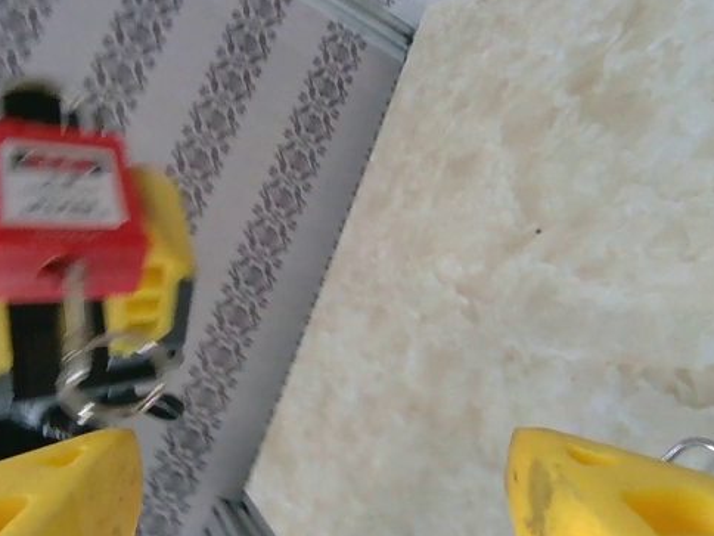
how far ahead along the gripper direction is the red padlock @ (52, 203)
0.061m
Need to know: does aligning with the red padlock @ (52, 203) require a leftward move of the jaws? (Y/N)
Y
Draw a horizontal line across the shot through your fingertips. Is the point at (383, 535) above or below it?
below
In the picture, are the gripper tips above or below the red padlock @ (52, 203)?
below
